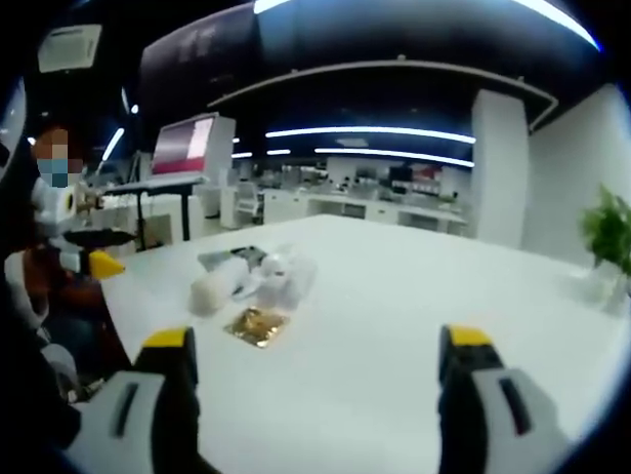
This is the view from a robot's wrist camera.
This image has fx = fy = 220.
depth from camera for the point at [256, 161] 503.2 centimeters
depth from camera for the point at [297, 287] 30.3 centimeters
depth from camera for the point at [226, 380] 15.5 centimeters
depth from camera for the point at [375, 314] 28.7 centimeters
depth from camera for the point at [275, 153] 495.5 centimeters
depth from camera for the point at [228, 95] 321.4 centimeters
